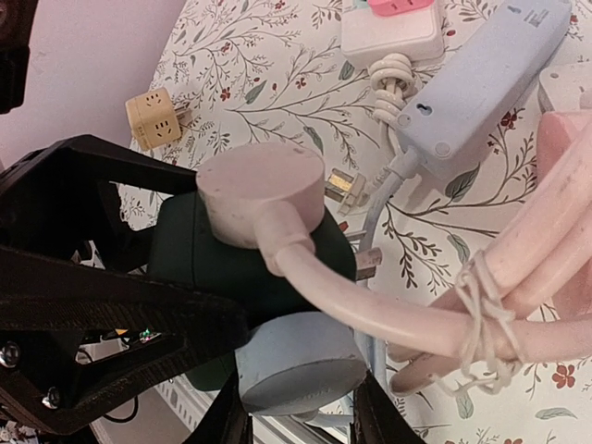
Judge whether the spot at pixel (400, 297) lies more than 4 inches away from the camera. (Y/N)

Y.

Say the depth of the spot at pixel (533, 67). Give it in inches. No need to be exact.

Looking through the camera, the spot at pixel (533, 67) is about 6 inches away.

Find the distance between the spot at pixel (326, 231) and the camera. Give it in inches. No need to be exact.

In camera coordinates, the spot at pixel (326, 231) has a depth of 3 inches.

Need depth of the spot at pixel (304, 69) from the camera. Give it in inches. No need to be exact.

The spot at pixel (304, 69) sits 11 inches from the camera.

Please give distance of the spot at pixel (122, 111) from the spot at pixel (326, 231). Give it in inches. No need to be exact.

The segment joining the spot at pixel (122, 111) and the spot at pixel (326, 231) has a length of 22 inches.

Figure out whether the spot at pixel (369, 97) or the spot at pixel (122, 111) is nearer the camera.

In the depth comparison of the spot at pixel (122, 111) and the spot at pixel (369, 97), the closer one is the spot at pixel (369, 97).

